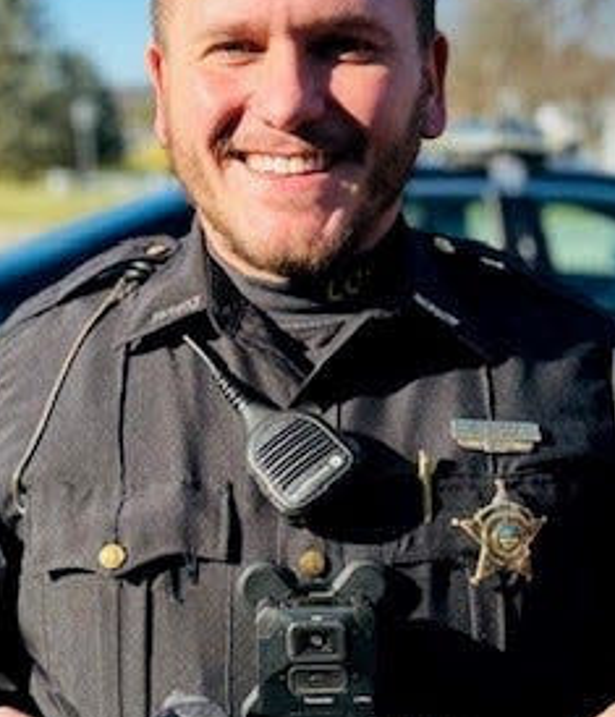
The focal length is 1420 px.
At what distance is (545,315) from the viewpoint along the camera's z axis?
153cm

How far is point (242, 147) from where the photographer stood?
135 centimetres

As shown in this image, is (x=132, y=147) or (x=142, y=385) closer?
(x=142, y=385)

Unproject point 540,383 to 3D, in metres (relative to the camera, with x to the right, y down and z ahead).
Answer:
(0.23, 0.03, 1.44)

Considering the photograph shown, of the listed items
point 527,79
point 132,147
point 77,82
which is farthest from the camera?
point 132,147

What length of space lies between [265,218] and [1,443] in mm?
362

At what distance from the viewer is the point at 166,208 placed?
18.2 ft

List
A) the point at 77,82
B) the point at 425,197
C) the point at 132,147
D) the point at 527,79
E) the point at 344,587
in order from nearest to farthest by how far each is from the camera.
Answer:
the point at 344,587 → the point at 425,197 → the point at 527,79 → the point at 77,82 → the point at 132,147

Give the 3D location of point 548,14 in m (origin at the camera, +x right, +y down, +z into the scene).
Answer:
(5.69, -8.11, 34.61)

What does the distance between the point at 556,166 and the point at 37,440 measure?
4906 millimetres

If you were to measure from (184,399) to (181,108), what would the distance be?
0.28 metres

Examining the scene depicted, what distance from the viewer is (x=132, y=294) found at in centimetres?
152

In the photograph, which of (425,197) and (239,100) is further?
(425,197)

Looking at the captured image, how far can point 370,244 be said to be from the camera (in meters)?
1.42

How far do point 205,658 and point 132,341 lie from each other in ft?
1.09

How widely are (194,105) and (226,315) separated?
206 mm

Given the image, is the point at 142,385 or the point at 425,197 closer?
the point at 142,385

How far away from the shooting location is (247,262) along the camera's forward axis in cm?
142

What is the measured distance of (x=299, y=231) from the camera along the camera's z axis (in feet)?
4.48

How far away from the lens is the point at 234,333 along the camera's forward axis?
4.67ft

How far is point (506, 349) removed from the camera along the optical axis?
4.79 ft

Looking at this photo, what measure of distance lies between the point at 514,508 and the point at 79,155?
180 ft

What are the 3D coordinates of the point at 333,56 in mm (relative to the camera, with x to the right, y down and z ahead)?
(24, -281, 1355)
